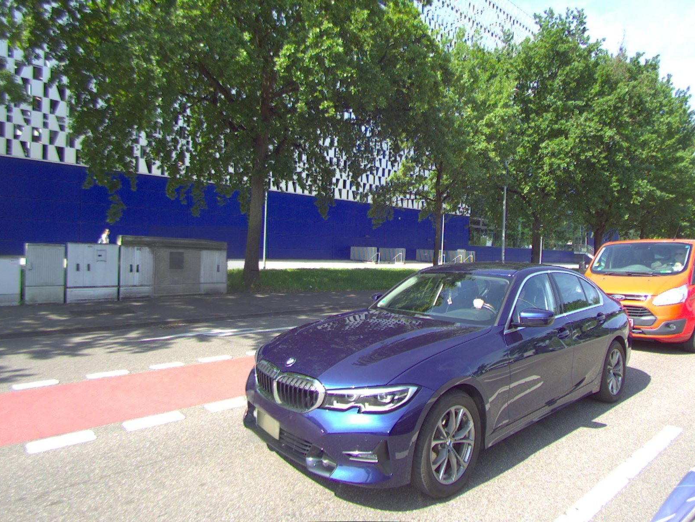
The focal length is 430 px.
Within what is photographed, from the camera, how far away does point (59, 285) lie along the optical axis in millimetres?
10833

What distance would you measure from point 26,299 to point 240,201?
10.1m

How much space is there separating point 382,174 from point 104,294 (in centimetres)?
2862

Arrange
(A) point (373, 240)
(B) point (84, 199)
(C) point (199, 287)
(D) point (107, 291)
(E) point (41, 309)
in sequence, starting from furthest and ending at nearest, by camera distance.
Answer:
(A) point (373, 240) → (B) point (84, 199) → (C) point (199, 287) → (D) point (107, 291) → (E) point (41, 309)

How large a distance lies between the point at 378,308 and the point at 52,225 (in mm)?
24426

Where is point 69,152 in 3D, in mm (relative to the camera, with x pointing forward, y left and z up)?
(23106, 14664, 5513)

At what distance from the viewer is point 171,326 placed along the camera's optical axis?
9.36 meters

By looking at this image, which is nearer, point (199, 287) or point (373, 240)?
point (199, 287)

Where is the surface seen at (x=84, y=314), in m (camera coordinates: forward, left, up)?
(9.69, 5.81, -1.13)

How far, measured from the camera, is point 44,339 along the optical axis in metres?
7.61

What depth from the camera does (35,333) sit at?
26.3 ft

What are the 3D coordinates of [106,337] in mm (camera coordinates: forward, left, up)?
(7914, 4339, -1318)

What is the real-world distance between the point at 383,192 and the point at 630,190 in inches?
618

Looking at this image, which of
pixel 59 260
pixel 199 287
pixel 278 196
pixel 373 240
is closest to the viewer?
pixel 59 260

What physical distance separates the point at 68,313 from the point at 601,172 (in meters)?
24.4

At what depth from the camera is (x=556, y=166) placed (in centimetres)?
2219

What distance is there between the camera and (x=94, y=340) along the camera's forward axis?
7566 millimetres

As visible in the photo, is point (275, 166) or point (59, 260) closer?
point (59, 260)

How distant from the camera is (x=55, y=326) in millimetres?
8372

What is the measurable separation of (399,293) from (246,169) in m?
11.9

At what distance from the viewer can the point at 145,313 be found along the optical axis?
32.9ft

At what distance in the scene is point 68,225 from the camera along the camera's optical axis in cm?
2334

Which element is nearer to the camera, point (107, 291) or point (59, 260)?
point (59, 260)
